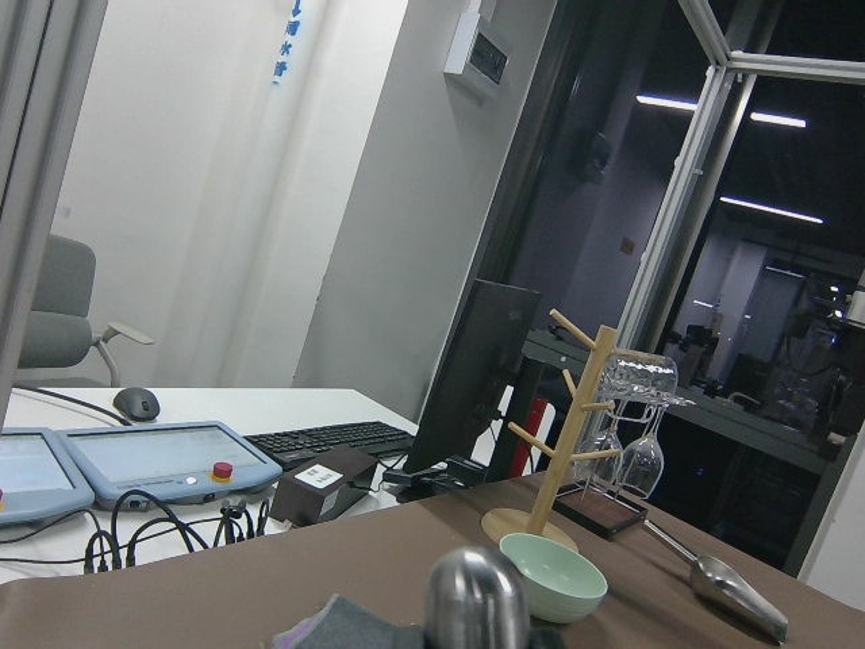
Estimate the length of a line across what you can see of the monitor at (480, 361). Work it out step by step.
True size ≈ 32.4 cm
Edge pixels: (442, 460), (511, 285)
Apparent size = √((511 − 442)² + (460 − 285)²) = 188 px
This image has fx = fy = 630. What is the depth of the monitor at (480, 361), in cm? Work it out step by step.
Distance from the camera = focal length × true size / apparent size = 630 × 32.4 / 188 = 108.6 cm
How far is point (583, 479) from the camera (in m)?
1.156
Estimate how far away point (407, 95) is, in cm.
249.2
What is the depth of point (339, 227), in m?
2.411
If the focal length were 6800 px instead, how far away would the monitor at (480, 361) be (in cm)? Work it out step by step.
Distance from the camera = focal length × true size / apparent size = 6800 × 32.4 / 188 = 1171.9 cm
